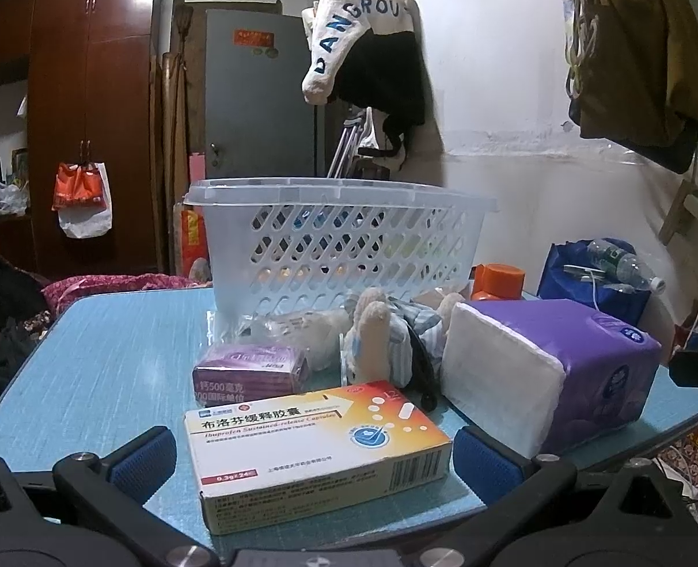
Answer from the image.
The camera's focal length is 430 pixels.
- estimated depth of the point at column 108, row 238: 7.2 feet
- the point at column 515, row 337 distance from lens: 0.7 feet
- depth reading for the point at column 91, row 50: 6.2 feet
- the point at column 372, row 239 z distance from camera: 1.2 feet
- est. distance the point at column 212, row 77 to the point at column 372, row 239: 8.6 feet
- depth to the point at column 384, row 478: 0.6 feet
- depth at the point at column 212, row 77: 8.1 feet
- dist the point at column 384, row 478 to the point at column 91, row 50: 8.8 feet
